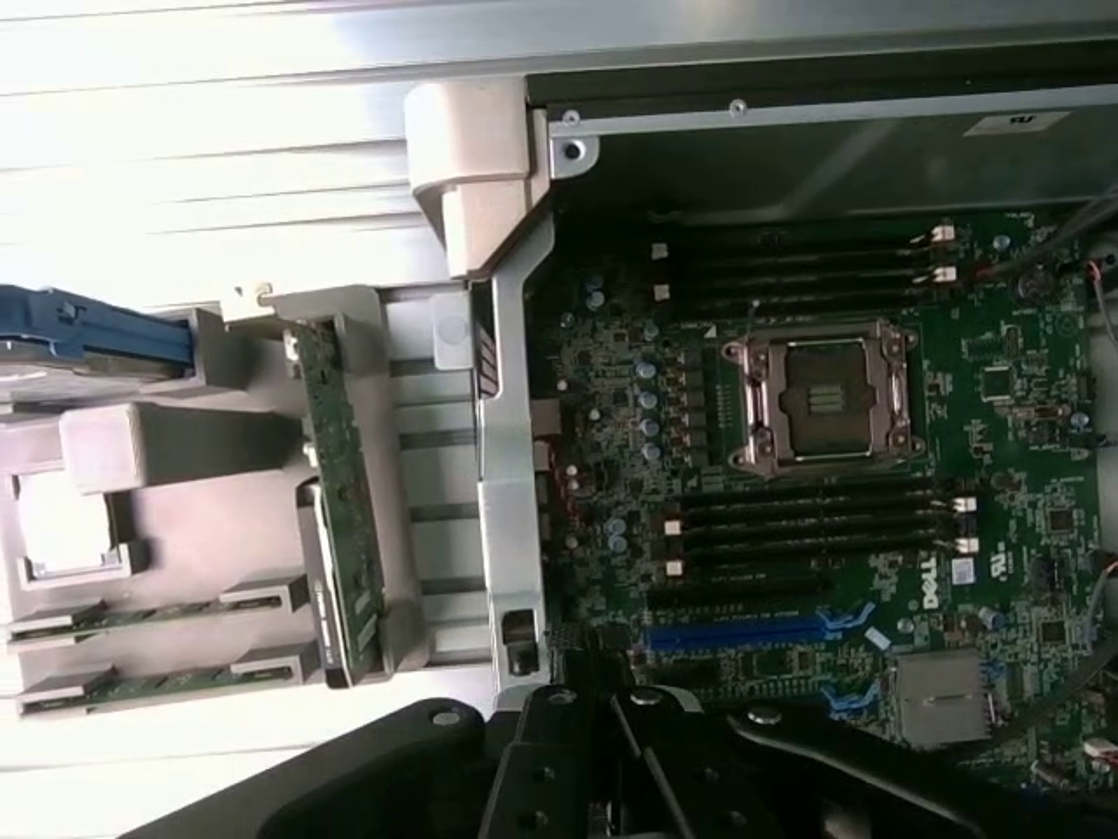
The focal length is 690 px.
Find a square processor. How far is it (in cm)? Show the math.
Pixel: (825, 388)
Edges: (744, 403), (906, 393)
Span in pixels = sqrt((906 - 744)**2 + (403 - 393)**2) = 162 px
True span ~ 8.4 cm
Depth = focal length * true span / span in pixels = 690 * 8.4 / 162 = 35.8 cm
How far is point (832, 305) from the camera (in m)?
0.352
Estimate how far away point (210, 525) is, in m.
0.361
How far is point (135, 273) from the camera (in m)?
0.369
